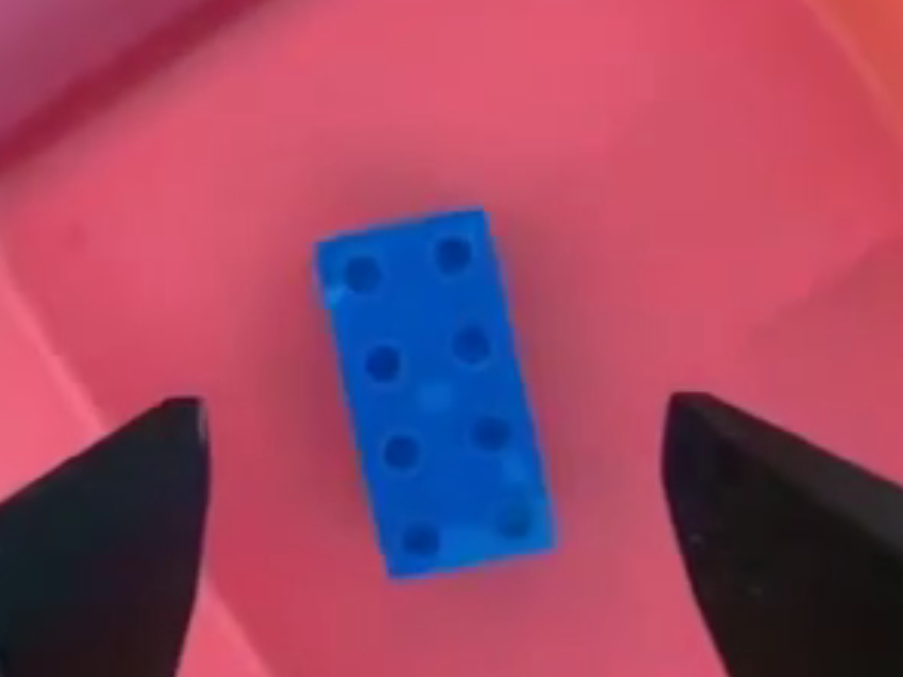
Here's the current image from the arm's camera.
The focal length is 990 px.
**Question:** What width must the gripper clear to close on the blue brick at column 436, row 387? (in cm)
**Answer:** 3.1 centimetres

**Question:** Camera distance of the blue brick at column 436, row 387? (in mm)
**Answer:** 172 millimetres

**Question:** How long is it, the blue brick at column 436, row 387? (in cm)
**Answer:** 6.1 centimetres

